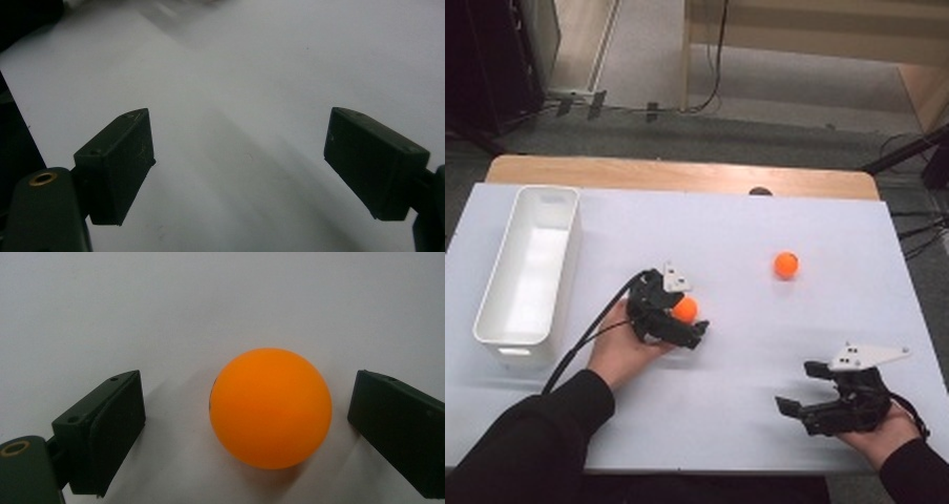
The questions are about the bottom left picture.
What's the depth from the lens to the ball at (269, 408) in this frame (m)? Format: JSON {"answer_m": 0.064}
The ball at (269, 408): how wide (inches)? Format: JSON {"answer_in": 1.5}
